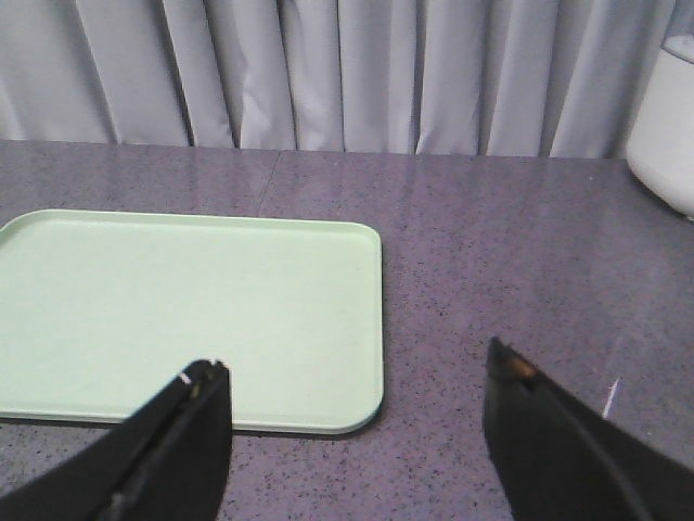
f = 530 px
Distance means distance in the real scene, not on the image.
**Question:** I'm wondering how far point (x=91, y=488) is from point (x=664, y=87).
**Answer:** 0.67m

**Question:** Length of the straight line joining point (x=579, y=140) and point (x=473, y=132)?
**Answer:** 0.14m

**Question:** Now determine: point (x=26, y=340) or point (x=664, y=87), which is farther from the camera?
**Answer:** Point (x=664, y=87)

